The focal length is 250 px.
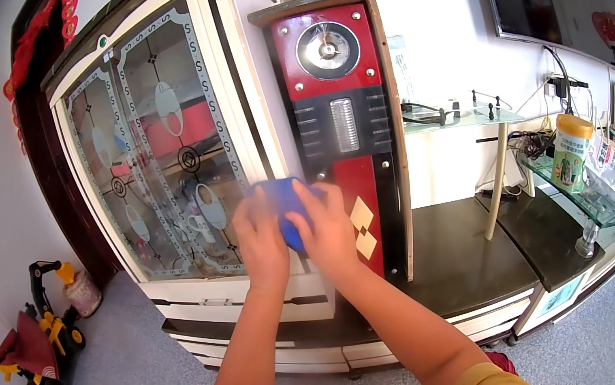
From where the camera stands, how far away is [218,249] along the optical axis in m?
0.625

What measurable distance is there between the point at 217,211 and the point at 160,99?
0.226 meters

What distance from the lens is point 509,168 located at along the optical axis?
67.4 cm

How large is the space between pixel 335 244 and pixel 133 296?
169.4 cm

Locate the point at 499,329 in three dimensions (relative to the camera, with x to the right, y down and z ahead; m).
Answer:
(0.601, 0.417, 0.515)

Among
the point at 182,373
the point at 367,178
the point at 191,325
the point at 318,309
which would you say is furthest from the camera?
the point at 182,373

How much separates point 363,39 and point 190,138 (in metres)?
0.451

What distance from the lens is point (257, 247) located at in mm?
351

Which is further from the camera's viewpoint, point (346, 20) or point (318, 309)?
point (318, 309)

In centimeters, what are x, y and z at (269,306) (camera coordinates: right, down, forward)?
(-5.8, 17.2, 34.6)

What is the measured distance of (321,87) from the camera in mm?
394

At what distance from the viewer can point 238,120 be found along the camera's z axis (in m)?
0.336

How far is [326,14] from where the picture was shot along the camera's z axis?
1.096 ft

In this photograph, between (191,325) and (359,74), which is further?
(191,325)

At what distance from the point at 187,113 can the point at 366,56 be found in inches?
16.95

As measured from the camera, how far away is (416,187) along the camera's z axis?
82.7 cm

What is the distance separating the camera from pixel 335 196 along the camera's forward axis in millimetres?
366

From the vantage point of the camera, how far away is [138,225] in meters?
0.466

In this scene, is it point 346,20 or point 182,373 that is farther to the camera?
point 182,373

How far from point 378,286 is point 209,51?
41.3cm

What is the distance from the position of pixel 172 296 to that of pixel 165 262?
10.9 centimetres

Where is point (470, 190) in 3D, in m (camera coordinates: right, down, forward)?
(0.610, -0.017, 0.794)

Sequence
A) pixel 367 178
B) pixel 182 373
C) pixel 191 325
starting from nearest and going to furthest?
pixel 367 178, pixel 191 325, pixel 182 373
